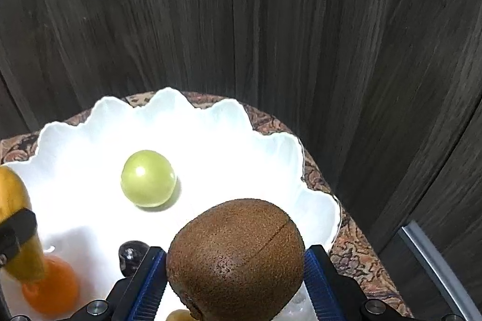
Locate a white scalloped bowl with one point. Not visible? Then just say 'none'.
Answer:
(82,143)
Point to a dark grape, then give the depth in cm. Not visible? Then just say 'none'.
Answer:
(133,255), 19.3 centimeters
Can you see an orange? Write 1 for yes and 0 for no.
Answer:
1
Give a pixel on the yellow mango, and its distance along the optical axis in cm. Not visible? Then just say 'none'.
Answer:
(0,193), 11.9 centimeters
